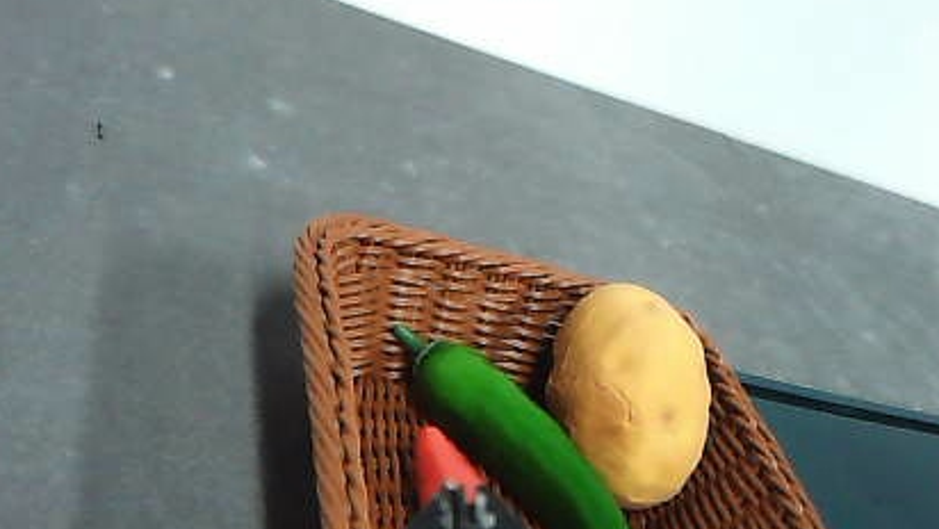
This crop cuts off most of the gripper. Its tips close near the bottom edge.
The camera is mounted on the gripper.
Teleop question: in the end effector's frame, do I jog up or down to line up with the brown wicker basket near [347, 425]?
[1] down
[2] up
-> 1
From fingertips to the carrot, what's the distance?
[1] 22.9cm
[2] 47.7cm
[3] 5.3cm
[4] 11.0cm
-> 1
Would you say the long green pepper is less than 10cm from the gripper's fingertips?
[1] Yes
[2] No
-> 2
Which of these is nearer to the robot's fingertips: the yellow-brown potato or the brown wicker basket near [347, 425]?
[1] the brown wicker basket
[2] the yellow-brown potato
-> 1
